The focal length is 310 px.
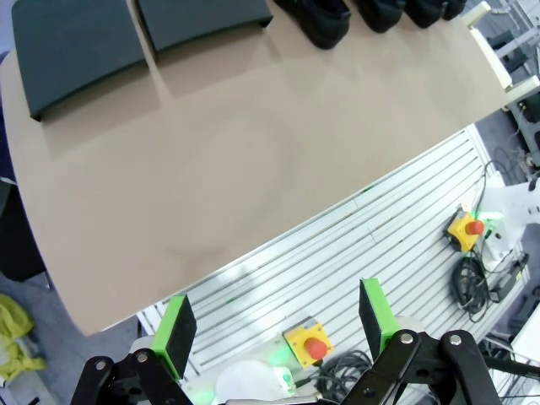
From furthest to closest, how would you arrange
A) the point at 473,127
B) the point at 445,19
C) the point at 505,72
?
1. the point at 505,72
2. the point at 473,127
3. the point at 445,19

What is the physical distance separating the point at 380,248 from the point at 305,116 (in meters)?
0.357

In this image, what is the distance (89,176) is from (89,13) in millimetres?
279

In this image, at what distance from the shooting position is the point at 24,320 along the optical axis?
1.043 meters

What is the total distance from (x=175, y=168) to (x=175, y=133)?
0.059m

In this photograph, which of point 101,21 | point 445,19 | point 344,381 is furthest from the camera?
point 445,19

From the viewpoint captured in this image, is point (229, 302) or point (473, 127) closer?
point (229, 302)

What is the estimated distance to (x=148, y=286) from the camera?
439mm

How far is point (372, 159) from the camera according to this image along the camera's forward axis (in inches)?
21.47

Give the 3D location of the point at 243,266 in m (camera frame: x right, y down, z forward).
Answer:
(-0.057, 0.120, 0.613)

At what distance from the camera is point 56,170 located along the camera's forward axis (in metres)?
0.423

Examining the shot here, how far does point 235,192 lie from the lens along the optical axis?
48.5cm

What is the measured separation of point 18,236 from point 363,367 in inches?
46.14

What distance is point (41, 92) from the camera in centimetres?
36.3

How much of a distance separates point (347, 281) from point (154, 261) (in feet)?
1.360

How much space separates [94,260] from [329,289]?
0.471 m

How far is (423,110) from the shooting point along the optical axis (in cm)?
59.2

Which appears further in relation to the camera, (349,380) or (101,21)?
(349,380)

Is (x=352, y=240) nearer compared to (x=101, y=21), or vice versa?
(x=101, y=21)

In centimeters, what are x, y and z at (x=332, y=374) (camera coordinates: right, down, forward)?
(13.5, 36.7, 59.8)

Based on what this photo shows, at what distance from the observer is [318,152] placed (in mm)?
523

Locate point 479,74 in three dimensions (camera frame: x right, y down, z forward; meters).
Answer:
(0.587, -0.374, 0.666)

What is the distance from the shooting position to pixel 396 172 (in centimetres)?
71.1
